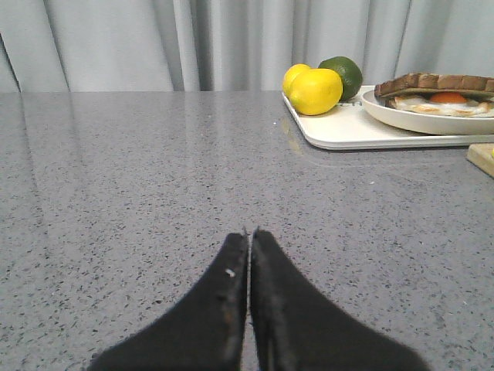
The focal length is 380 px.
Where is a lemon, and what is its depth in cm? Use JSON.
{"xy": [316, 89], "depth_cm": 50.4}
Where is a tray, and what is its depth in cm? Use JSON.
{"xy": [347, 127], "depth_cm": 48.3}
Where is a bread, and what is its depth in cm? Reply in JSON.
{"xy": [421, 83], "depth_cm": 45.4}
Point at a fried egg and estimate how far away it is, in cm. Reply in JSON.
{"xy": [446, 103], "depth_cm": 46.8}
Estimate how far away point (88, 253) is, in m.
0.257
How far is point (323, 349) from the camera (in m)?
0.061
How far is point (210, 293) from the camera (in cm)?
8.2
